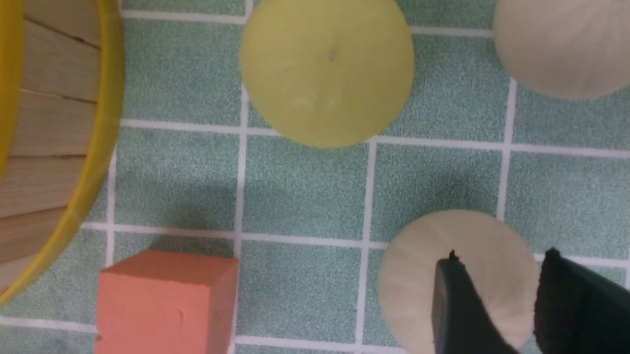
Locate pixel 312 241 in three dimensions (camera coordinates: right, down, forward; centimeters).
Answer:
(-0.5, 2.1, 16.8)

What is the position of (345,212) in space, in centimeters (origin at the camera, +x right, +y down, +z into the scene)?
(0.8, 1.0, 16.6)

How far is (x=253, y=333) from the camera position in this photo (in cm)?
17.1

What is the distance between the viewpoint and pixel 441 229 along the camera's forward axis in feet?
0.46

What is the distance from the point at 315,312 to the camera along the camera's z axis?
169 millimetres

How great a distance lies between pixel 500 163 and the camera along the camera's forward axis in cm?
16.3

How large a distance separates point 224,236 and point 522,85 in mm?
122

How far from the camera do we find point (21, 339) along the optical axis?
17.5 cm

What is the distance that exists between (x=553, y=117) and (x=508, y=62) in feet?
0.10

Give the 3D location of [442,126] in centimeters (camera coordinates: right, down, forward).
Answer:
(4.3, -2.2, 16.3)

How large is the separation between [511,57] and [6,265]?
174mm

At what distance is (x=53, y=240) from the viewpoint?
0.514ft

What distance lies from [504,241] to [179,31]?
13.3cm

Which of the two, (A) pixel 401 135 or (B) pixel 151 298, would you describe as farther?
(A) pixel 401 135

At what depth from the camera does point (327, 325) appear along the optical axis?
6.68 inches

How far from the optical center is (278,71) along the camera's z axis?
13.0cm

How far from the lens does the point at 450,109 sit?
16.2cm

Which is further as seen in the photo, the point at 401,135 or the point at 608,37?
the point at 401,135

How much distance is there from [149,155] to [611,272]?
0.18 m

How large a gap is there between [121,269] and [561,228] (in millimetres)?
152
